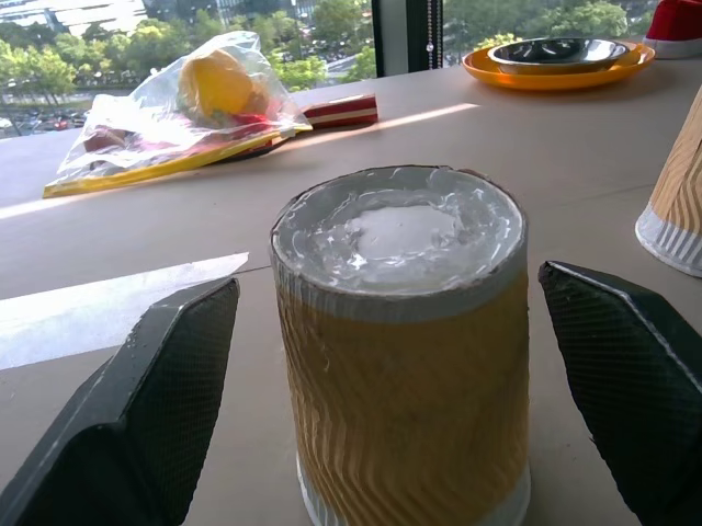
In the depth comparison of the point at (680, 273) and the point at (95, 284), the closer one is the point at (680, 273).
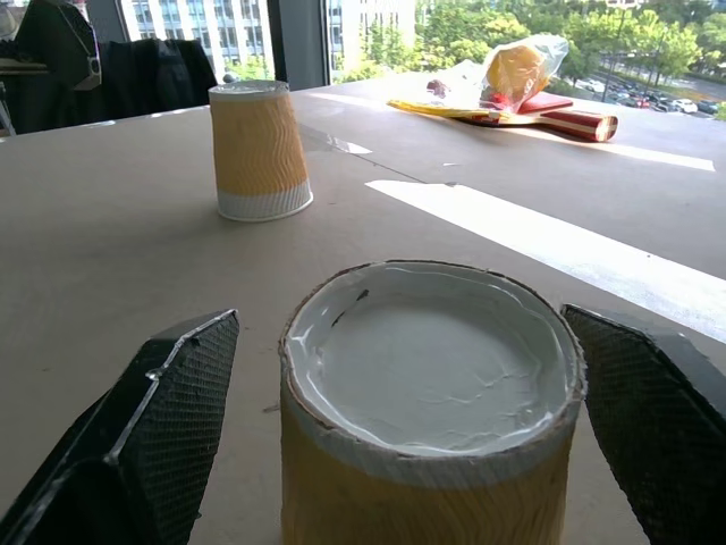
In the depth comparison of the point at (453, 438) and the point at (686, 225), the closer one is the point at (453, 438).
